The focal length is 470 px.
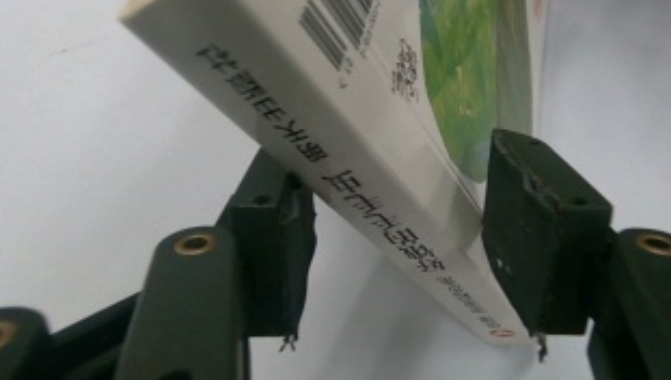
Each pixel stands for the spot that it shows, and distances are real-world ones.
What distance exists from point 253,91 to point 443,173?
44 mm

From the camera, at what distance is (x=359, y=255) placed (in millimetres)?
156

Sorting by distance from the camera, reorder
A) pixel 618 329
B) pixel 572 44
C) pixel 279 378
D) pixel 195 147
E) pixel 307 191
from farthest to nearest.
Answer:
pixel 572 44 → pixel 195 147 → pixel 279 378 → pixel 307 191 → pixel 618 329

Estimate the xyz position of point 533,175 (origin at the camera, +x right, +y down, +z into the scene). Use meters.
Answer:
(0.036, -0.003, 0.082)

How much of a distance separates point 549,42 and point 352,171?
0.562ft

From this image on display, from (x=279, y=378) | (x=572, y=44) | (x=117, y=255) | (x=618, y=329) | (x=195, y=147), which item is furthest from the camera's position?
(x=572, y=44)

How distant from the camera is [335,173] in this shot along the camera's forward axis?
8.0cm

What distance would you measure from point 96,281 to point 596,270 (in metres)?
0.144

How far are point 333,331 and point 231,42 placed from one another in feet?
0.340

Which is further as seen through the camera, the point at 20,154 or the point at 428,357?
the point at 20,154

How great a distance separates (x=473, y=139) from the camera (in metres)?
0.113

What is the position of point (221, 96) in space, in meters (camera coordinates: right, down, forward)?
(-0.016, -0.014, 0.069)

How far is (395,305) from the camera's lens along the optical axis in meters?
0.147

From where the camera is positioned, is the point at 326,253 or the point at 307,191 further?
the point at 326,253

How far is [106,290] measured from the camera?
0.153 meters

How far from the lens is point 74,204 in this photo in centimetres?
17.0

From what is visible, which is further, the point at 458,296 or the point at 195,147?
the point at 195,147

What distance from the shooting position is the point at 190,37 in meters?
0.061

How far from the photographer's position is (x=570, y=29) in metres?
0.211

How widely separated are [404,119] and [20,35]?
0.685ft

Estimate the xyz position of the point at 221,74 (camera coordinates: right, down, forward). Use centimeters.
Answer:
(-1.6, -1.6, 6.6)

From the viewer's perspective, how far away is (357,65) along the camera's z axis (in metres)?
0.075

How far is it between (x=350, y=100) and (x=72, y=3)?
21.3 cm
